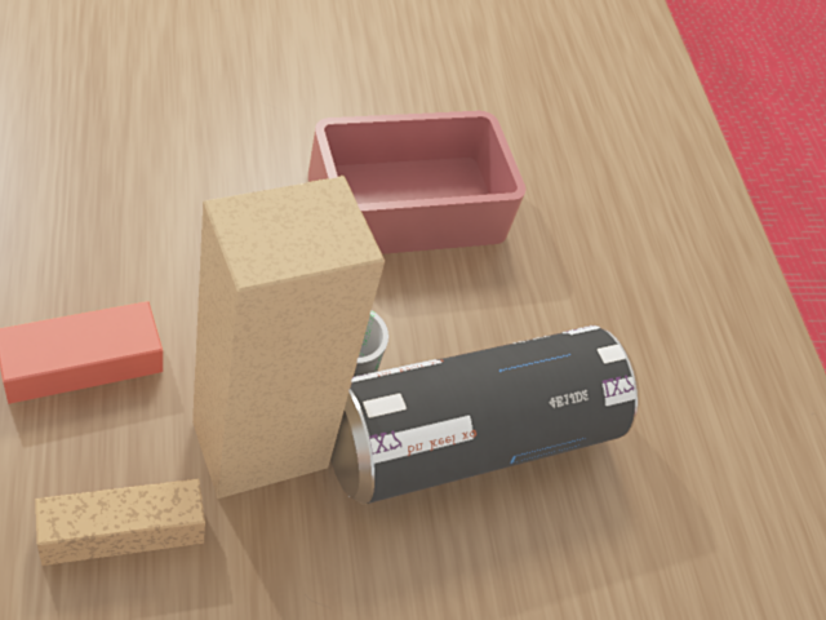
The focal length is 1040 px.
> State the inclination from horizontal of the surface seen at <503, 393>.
14 deg
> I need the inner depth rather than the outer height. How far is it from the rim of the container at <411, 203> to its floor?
32 millimeters
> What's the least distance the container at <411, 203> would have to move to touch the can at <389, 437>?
79 millimeters
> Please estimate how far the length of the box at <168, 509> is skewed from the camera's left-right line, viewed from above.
14 deg
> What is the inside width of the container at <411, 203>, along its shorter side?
55 millimeters
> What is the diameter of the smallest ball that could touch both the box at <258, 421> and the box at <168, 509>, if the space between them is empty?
8 millimeters
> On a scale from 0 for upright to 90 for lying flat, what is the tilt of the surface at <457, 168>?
90 deg
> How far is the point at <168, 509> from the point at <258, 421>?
54 millimeters
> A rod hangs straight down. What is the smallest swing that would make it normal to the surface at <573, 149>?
0 deg
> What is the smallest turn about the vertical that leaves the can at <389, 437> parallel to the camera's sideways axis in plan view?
21 deg
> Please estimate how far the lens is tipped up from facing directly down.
38 deg
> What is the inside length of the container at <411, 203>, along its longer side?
92 millimeters
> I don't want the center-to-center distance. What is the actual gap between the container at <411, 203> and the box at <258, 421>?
87 millimeters
